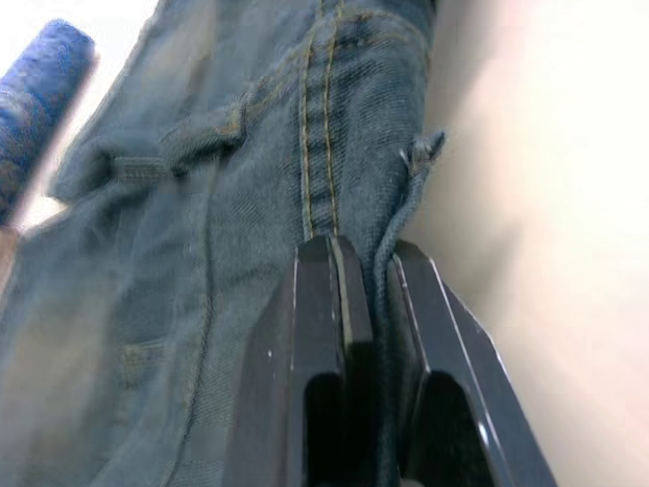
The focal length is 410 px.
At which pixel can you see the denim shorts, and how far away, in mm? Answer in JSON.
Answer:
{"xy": [178, 307], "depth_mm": 143}

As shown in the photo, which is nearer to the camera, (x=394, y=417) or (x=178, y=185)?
(x=394, y=417)

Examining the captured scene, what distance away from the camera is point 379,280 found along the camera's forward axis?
74 mm

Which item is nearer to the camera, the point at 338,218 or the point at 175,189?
the point at 338,218

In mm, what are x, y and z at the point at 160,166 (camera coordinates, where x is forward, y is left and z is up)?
(189, 77, 36)

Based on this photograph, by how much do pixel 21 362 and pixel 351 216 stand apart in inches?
9.24

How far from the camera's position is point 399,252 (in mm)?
76

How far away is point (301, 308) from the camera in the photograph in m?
0.064

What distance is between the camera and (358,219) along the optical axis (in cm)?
8.8

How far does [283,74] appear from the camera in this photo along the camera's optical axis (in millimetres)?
133

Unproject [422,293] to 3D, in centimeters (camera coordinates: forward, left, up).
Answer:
(6.8, -1.6, -0.8)

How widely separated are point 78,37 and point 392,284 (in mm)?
578

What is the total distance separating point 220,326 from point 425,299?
0.242 ft

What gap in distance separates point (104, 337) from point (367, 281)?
152 millimetres

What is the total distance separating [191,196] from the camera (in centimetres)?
15.9

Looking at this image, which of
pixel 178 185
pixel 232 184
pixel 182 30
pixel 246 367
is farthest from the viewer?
pixel 182 30

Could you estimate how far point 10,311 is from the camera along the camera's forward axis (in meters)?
0.261

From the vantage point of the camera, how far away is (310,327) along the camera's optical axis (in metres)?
0.062
